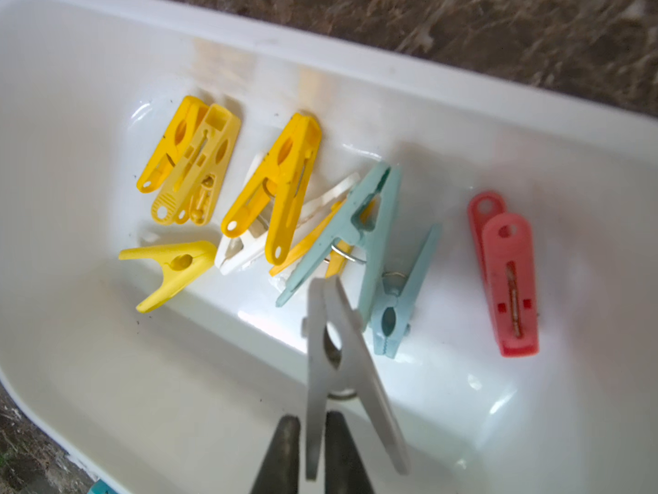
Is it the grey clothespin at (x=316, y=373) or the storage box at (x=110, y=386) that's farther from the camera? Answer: the storage box
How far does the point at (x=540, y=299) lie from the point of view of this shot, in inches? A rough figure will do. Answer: 5 in
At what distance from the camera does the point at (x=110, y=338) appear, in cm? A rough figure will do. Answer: 17 cm
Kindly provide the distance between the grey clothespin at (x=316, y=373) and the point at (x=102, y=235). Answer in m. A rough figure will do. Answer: 0.16 m
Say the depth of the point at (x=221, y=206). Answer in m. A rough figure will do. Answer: 0.15 m
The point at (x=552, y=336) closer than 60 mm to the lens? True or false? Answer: false
